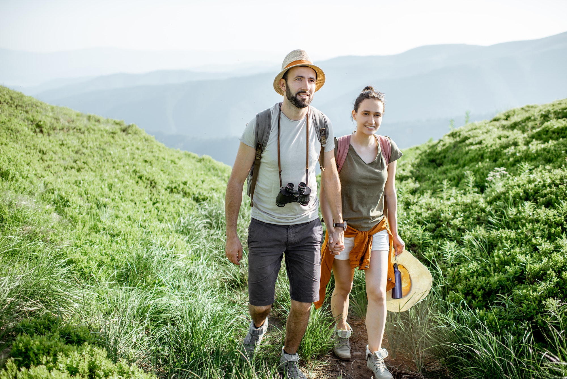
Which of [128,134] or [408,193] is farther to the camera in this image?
[128,134]

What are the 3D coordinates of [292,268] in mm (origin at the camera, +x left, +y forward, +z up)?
(-80, 3021, -710)

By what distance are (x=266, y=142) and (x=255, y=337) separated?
1.79m

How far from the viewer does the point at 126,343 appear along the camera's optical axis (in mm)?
2826

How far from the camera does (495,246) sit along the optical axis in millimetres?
4035

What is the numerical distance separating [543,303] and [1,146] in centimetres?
855

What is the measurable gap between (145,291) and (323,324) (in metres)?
1.95

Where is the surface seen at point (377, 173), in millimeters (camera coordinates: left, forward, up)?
(-874, 3131, 153)

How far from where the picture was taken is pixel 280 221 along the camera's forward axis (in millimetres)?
2832

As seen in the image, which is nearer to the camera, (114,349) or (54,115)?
(114,349)

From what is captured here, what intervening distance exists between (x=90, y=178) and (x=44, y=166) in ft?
2.92

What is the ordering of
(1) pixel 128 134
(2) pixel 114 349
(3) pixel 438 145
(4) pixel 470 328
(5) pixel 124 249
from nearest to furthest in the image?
(2) pixel 114 349 → (4) pixel 470 328 → (5) pixel 124 249 → (3) pixel 438 145 → (1) pixel 128 134

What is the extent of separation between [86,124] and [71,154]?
3.04 m

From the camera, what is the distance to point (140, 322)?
10.4 feet

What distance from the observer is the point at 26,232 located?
4086mm

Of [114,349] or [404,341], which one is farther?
[404,341]

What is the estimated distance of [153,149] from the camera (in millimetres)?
10094

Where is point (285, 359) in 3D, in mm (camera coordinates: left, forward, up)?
(-17, 3020, -1526)

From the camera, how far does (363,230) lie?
3137 mm

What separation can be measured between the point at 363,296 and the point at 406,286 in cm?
80

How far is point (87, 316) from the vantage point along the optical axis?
293 cm

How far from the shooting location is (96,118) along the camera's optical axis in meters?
11.1

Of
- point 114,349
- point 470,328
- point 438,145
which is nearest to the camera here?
point 114,349
